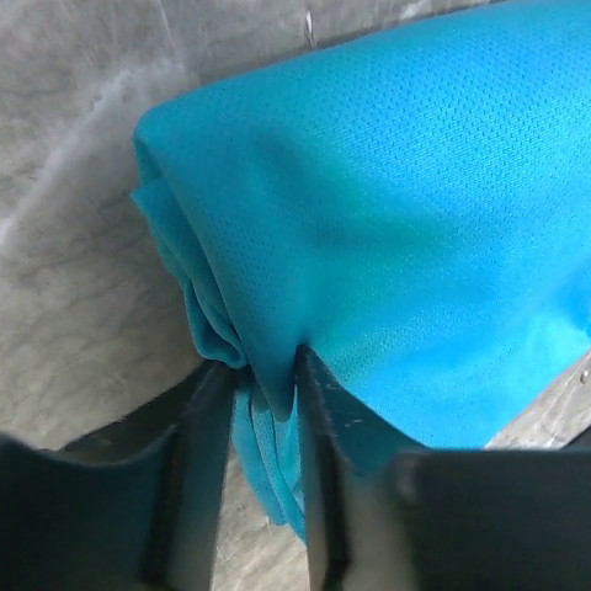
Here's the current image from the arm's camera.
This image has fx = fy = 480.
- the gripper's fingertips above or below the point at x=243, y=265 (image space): below
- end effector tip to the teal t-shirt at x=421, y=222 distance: 63 mm
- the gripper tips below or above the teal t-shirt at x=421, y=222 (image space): below
